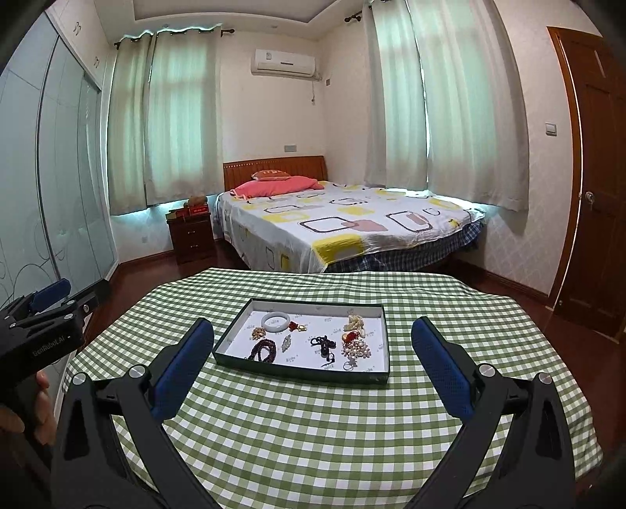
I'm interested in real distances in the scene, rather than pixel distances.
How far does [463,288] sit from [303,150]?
9.352 ft

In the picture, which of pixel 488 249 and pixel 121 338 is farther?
pixel 488 249

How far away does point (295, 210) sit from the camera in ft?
4.914

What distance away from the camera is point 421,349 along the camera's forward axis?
9.8cm

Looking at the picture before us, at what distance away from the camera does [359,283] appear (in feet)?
2.479

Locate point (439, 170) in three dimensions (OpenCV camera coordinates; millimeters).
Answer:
(1032, -666, 1687)

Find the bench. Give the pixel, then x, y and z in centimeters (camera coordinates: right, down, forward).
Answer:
(313, 430), at (0.0, 26.9, 29.2)

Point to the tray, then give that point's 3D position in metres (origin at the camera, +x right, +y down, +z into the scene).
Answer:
(301, 338), at (-0.025, 0.188, 0.503)

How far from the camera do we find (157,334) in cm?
50.3

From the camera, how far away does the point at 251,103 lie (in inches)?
98.49

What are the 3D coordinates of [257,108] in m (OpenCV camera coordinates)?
(-0.687, -1.791, 2.563)

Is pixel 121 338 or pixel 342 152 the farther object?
pixel 342 152

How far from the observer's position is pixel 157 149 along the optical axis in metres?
2.010

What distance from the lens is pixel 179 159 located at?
2210 millimetres

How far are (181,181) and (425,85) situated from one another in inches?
102.16

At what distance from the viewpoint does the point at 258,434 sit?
283 mm

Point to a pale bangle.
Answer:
[276, 322]

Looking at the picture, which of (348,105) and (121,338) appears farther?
(348,105)

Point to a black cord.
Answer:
(324, 344)

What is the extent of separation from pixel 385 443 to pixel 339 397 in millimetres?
116

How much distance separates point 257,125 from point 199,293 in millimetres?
2598
